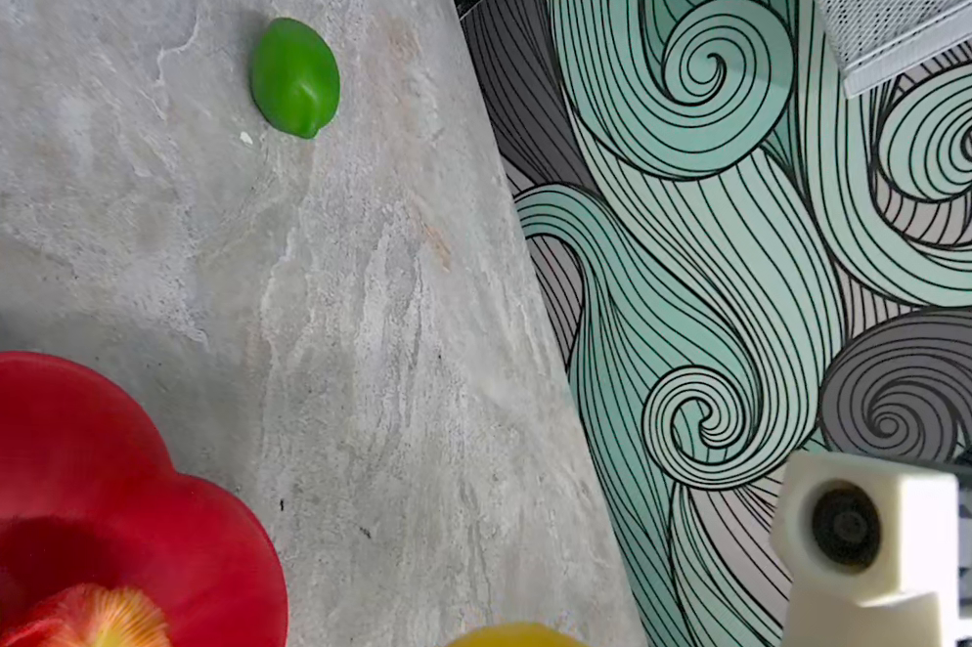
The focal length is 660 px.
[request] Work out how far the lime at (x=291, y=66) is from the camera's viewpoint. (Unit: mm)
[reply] 398 mm
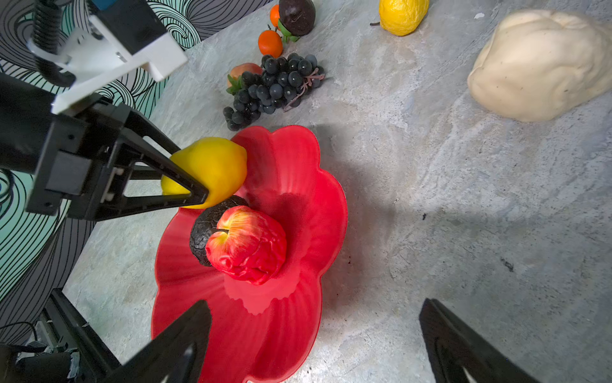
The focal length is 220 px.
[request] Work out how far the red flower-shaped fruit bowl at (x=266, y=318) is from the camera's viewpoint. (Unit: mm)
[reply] 212 mm
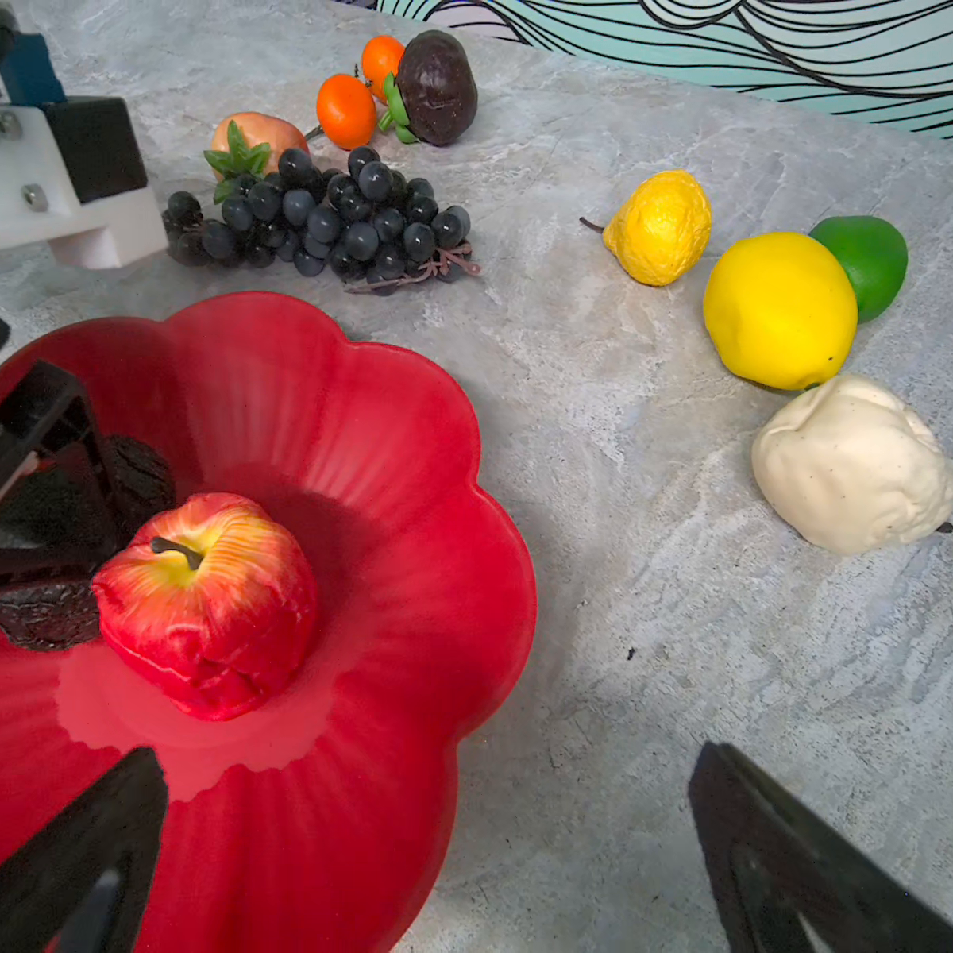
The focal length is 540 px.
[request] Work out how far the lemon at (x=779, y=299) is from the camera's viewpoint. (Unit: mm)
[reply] 263 mm
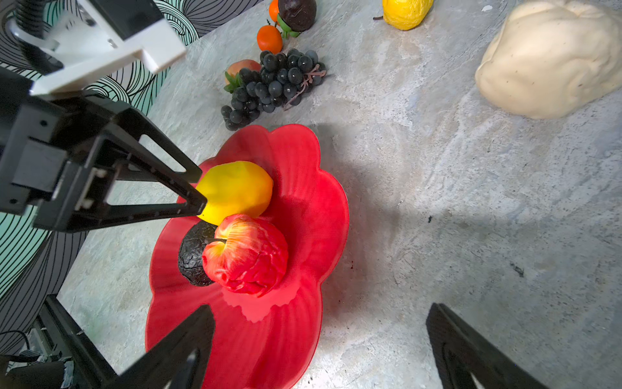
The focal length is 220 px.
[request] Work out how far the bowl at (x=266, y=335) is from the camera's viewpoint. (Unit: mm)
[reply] 194 mm
